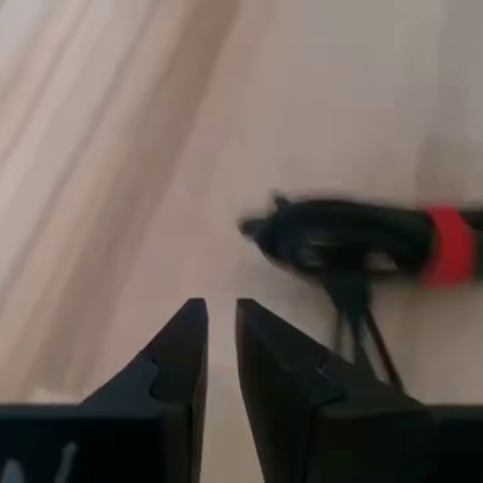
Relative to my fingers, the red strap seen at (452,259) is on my right.
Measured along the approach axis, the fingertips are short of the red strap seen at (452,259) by 1.8 inches.
